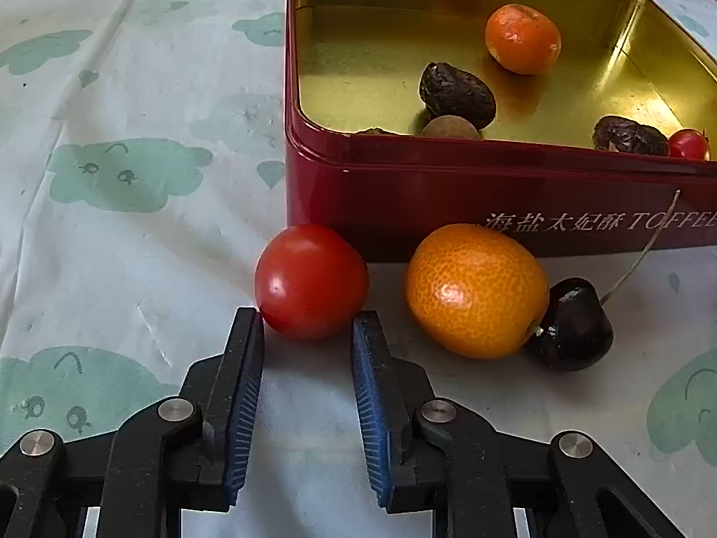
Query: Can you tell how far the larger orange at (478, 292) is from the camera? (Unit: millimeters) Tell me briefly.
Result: Estimated at 108 mm.
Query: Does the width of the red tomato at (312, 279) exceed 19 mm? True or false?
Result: True
